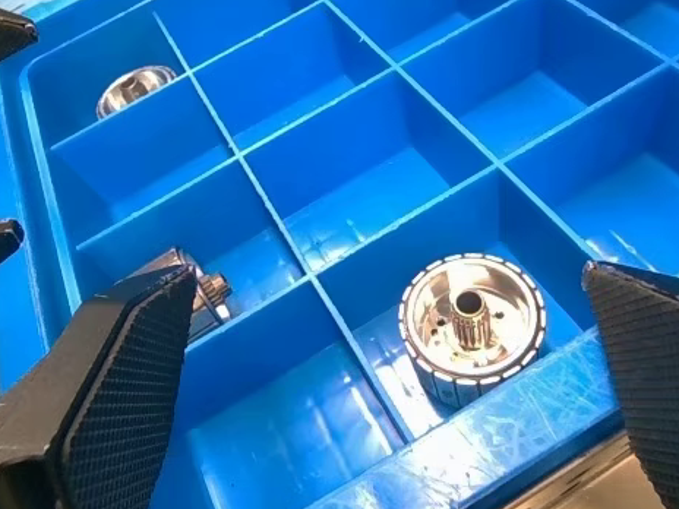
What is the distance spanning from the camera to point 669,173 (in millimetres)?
176

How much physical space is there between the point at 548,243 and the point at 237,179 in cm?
9.1

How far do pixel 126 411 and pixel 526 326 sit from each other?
0.101 m

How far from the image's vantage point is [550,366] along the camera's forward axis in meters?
0.106

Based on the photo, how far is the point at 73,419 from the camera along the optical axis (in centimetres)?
6.3

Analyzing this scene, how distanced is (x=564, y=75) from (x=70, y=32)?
18.5 cm

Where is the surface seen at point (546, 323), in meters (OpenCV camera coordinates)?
(0.051, 0.017, 0.144)

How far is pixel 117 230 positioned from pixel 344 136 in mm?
76

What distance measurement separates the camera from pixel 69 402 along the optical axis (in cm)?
6.3

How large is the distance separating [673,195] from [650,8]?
8.0cm

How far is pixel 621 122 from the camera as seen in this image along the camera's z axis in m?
0.163

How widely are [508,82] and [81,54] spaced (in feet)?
0.542

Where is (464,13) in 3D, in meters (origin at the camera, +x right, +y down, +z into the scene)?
(0.051, -0.097, 0.228)

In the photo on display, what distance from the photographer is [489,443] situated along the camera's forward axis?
3.97 inches

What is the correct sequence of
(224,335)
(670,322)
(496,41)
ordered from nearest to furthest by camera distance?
(670,322) < (224,335) < (496,41)

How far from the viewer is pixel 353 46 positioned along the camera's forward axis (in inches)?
7.93

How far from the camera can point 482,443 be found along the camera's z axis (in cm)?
10.1

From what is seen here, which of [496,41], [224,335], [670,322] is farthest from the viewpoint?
[496,41]

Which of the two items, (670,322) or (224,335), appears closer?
(670,322)

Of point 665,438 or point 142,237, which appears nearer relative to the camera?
point 665,438

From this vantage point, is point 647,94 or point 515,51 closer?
point 647,94

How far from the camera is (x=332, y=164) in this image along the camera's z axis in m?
0.193

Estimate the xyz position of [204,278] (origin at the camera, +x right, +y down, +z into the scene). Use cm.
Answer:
(-4.0, 0.7, 16.9)
